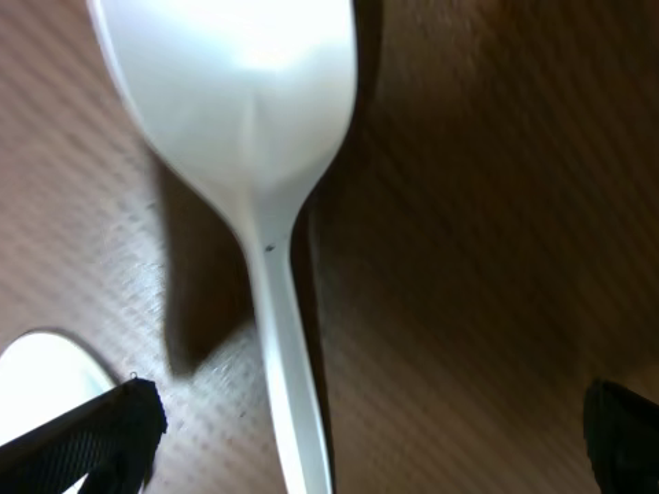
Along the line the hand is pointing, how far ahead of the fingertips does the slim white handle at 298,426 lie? 0.8 centimetres
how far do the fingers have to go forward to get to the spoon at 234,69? 0.9 centimetres
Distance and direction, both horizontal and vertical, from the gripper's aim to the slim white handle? 1.6 centimetres left, 1.6 centimetres down
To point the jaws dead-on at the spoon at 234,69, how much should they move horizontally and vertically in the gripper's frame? 2.1 centimetres left, 6.6 centimetres up
